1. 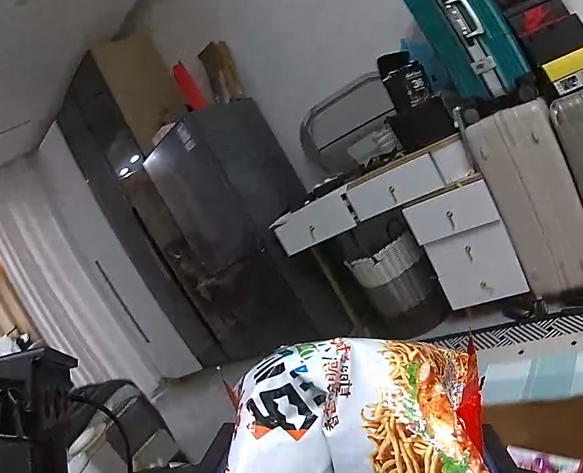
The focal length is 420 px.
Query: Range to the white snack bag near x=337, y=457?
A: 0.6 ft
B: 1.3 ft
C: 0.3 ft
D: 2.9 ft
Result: C
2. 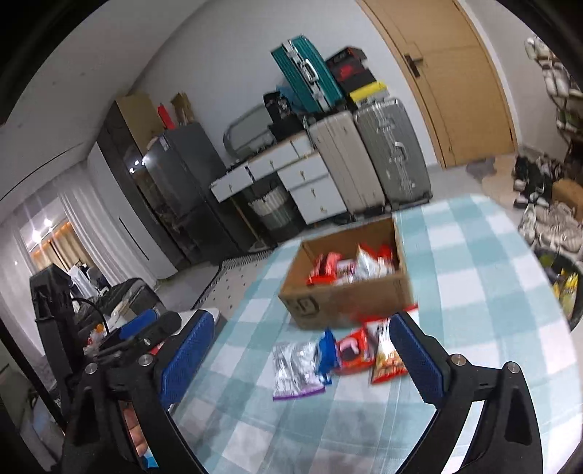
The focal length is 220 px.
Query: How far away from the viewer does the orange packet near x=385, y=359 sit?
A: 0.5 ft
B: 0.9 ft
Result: B
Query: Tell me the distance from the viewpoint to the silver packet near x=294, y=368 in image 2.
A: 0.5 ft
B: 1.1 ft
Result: B
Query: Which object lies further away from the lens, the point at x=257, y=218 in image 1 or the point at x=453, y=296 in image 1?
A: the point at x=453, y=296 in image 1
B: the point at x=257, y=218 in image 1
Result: B
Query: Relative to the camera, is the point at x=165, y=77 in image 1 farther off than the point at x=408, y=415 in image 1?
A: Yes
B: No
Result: A
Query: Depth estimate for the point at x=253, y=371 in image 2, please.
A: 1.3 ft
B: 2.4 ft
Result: A
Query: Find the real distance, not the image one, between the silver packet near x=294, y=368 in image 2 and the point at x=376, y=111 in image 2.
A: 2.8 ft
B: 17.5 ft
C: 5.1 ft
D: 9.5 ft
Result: C
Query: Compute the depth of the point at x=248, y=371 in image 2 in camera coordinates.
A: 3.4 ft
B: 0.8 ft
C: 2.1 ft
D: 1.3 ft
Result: D
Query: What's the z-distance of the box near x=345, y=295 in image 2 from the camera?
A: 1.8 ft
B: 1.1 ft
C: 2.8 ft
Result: B
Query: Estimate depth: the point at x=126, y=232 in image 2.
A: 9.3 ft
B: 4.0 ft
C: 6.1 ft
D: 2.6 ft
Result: A
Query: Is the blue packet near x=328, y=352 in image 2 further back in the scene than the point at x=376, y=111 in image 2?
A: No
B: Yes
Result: A
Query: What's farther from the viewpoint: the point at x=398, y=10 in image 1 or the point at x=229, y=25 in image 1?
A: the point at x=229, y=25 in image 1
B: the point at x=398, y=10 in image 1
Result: A
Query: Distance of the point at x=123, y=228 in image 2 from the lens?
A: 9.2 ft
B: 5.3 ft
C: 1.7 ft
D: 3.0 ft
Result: A
